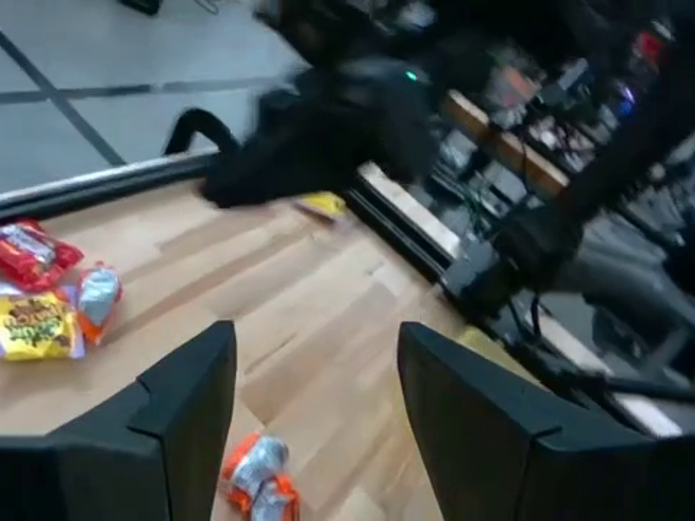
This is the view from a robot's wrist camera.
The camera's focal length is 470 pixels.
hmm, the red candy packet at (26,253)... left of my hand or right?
left

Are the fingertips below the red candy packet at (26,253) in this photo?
yes

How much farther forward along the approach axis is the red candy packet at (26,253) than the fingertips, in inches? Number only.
10.4

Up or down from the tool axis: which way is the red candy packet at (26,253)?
down

